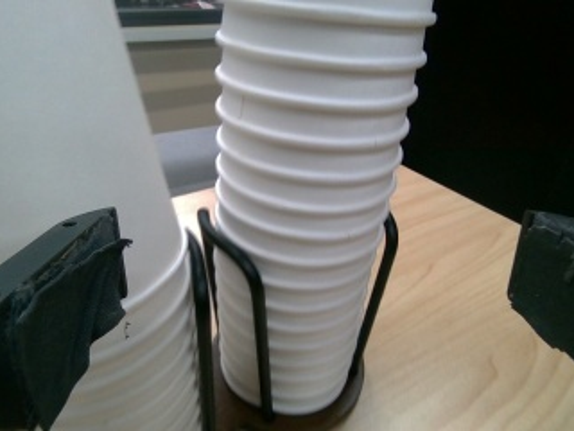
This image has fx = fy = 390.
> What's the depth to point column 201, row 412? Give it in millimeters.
195 millimeters
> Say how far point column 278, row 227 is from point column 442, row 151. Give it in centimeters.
123.6 centimeters
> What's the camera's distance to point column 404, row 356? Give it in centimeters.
28.8 centimeters
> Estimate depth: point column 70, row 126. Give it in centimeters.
10.3 centimeters
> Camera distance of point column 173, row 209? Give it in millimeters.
151 millimeters
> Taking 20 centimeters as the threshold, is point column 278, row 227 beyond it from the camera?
no
